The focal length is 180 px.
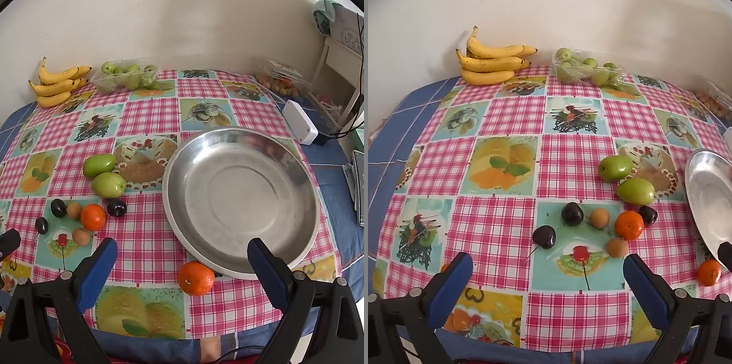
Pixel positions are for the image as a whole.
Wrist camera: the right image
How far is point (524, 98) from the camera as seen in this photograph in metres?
0.374

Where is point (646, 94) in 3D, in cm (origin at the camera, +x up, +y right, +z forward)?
(23.5, 25.2, 39.1)

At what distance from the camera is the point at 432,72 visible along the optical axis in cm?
47.1

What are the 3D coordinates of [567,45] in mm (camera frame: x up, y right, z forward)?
(408, 53, 422)

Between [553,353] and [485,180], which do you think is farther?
[485,180]

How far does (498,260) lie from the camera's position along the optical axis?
20.4cm

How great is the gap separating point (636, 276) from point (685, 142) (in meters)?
0.359

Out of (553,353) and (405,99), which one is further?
(405,99)

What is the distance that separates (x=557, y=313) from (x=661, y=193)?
0.759 feet

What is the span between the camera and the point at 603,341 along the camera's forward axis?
14.3 centimetres

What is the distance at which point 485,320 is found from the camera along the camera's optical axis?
160 mm

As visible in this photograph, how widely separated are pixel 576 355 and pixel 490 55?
621 millimetres

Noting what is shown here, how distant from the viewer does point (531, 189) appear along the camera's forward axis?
0.841 feet

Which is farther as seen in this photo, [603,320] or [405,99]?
[405,99]

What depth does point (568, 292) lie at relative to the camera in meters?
0.182

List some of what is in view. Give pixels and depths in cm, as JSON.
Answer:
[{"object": "loose fruit", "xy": [629, 225], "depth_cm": 19.6}]

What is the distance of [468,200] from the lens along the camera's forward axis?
0.250m

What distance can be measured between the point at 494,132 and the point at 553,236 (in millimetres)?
225
